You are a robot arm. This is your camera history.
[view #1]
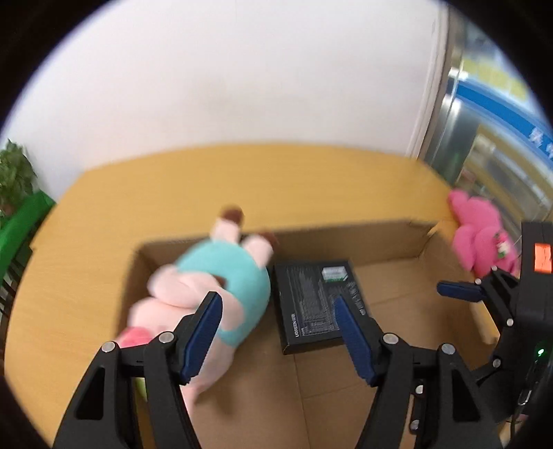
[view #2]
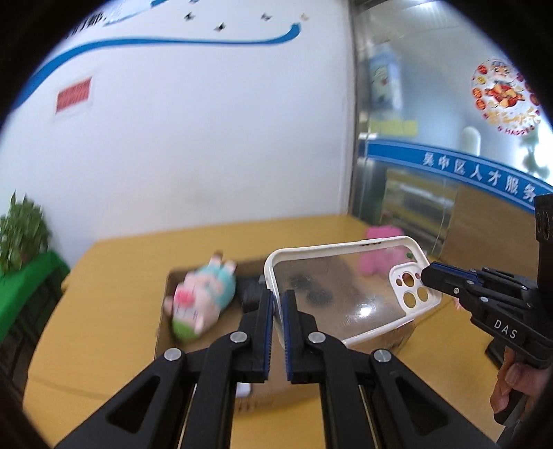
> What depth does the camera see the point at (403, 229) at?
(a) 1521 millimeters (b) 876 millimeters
b
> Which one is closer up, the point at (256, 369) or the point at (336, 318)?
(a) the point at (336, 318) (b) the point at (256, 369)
b
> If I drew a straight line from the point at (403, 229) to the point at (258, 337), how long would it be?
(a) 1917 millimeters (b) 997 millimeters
b
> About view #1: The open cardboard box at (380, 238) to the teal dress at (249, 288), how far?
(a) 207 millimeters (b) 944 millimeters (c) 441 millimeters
a
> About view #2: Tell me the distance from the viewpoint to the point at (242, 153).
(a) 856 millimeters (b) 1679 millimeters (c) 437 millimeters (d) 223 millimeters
a
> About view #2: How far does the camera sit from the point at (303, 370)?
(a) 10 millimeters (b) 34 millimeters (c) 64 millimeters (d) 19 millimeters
c
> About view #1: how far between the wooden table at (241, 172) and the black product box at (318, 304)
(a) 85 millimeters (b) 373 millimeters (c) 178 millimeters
b
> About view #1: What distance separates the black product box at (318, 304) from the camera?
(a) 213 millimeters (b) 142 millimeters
a
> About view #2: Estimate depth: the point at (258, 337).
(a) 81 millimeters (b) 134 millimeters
a
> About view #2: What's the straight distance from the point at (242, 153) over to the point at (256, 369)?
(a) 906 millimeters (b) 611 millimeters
a
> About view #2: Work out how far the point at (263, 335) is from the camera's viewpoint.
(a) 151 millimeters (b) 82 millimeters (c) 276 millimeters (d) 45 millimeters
b
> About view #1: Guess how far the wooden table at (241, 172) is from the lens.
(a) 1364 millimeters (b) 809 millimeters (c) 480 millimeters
c
